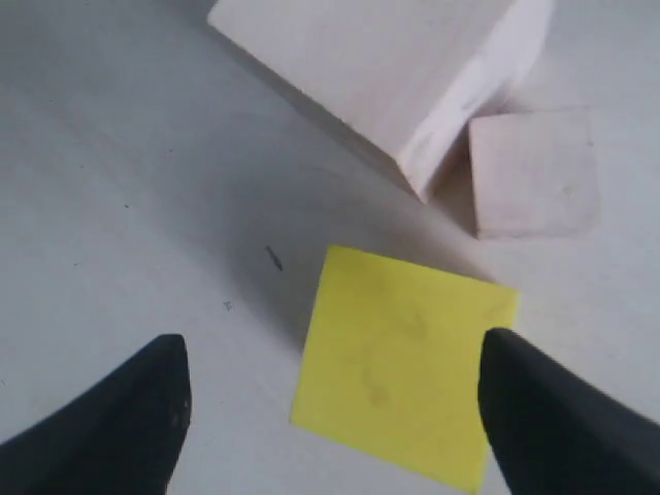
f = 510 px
To bring the fingertips to the small pale wood cube @ column 534, row 179, the gripper must move 6.8 cm to the right, 2.9 cm up and 6.4 cm forward.
Along the tool axis, the large pale wood cube @ column 402, row 69 sits beyond the tool tip by 5.2 cm.
In the wrist view, the vertical jog that puts the tool tip in line with the large pale wood cube @ column 402, row 69 is 6.5 cm up.
From the hand's current position, the large pale wood cube @ column 402, row 69 is to the right.
